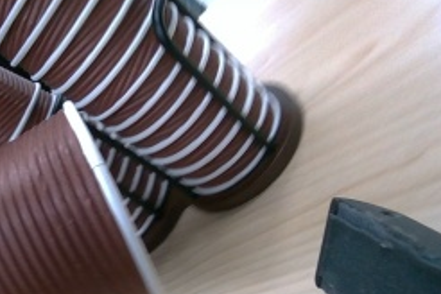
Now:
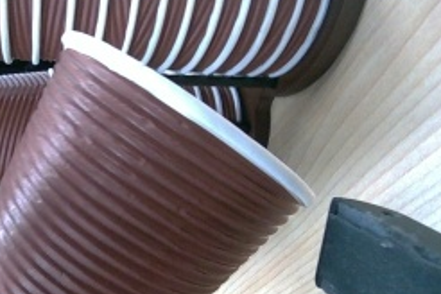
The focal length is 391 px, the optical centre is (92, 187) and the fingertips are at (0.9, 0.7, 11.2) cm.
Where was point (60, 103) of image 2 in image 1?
[39, 149]
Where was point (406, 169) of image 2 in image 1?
out of view
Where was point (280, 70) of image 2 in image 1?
[204, 190]
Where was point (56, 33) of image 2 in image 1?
[65, 71]
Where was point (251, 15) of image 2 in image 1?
[206, 143]
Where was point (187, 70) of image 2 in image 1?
[143, 152]
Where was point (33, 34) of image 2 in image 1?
[47, 61]
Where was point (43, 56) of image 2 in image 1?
[44, 79]
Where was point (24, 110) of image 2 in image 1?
out of view
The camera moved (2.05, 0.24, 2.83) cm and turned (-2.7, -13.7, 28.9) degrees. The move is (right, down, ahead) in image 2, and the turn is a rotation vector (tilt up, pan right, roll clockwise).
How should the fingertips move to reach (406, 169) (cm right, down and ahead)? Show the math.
Match in image 1: out of view, so can't triangulate
Depth by eye ≈ 16.5 cm
Right of the camera ≈ 13.4 cm
Down from the camera ≈ -0.8 cm
Offset = (right, down, depth) - fingertips = (13.4, -0.8, 16.5) - (0.9, 0.7, 11.2) = (12.5, -1.5, 5.3) cm
Between the fingers? no
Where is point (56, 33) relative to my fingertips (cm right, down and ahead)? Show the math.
Match in image 1: (65, 71)
Lens distortion: small
With the camera's turn undone = (65, 71) rotated by (2.7, 13.7, -28.9) degrees = (97, 57)
Disparity in x = 97 - 56 = 41 px
Pixels from centre = 97 - 92 = 5 px
Depth = (focal length × move right - pixels from centre × move ahead) / disparity = (391 × 2.05 - 5 × 2.83) / 41 = (801.55 - 14.15) / 41 = 787.4 / 41 = 19.2 cm
Right of the camera = (x - centre x) × depth / focal length = (56 - 92) × 19.2 / 391 = -1.8 cm
Down from the camera = (y - centre y) × depth / focal length = (33 - 187) × 19.2 / 391 = -7.6 cm
Offset = (right, down, depth) - fingertips = (-1.8, -7.6, 19.2) - (0.9, 0.7, 11.2) = (-2.7, -8.3, 8.0) cm
Between the fingers? no
